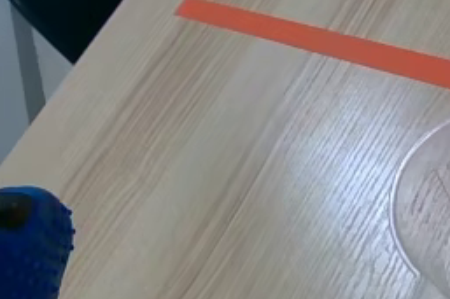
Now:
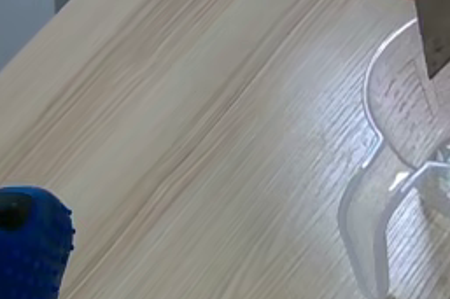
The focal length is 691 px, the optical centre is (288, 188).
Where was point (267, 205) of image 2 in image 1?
out of view
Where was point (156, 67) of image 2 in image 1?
[145, 178]
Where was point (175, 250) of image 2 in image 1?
out of view
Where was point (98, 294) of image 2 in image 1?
out of view
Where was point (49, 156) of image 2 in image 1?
hidden
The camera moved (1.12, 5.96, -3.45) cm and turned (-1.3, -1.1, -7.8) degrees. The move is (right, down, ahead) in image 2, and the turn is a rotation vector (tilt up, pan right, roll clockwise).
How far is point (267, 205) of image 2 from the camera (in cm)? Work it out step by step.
Match in image 1: out of view, so can't triangulate
Estimated depth ~ 41.7 cm
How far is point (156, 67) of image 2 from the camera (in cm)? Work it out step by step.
Match in image 1: (145, 178)
Lens distortion: small
With the camera's turn undone = (145, 178) rotated by (1.3, 1.1, 7.8) degrees = (162, 144)
Shift in y = 144 - 67 = 77 px
Pixels from centre = 144 - 188 = -44 px
Depth = (focal length * move down - pixels from centre * move ahead) / shift = (691 * 5.96 - (-44) * (-3.45)) / 77 = (4118.36 - 151.8) / 77 = 3966.56 / 77 = 51.5 cm
